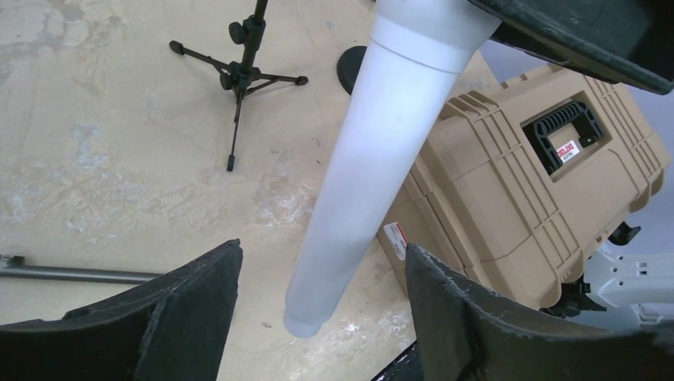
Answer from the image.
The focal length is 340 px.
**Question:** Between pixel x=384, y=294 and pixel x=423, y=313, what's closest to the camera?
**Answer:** Pixel x=423, y=313.

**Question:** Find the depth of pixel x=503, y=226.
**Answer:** 340 millimetres.

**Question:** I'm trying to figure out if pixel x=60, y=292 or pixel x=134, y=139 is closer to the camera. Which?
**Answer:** Pixel x=60, y=292.

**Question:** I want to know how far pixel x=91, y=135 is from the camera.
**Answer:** 408 millimetres.

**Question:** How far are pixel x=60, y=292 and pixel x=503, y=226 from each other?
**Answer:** 465 millimetres.

